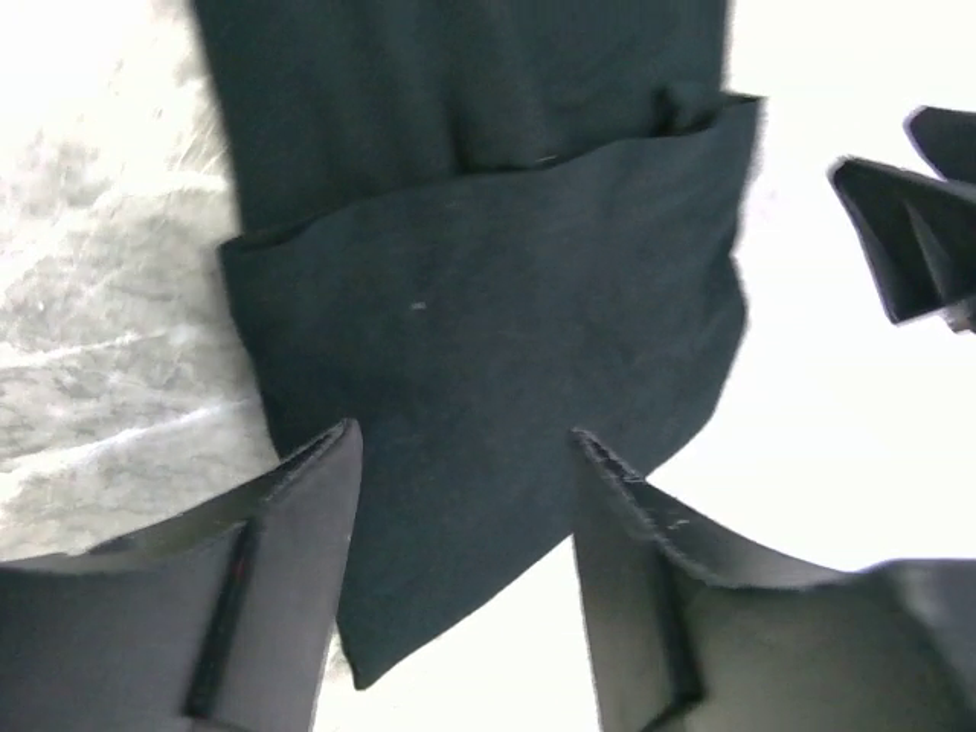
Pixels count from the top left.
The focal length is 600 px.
(1) What's the approach-axis offset to the black cloth located at <479, 263> from the fingertips, in centimeters?
Solution: 10.6 cm ahead.
(2) How far left or right should I steer the arm to line up with the black cloth located at <479, 263>, in centimeters?
Solution: Maybe 0.2 cm right.
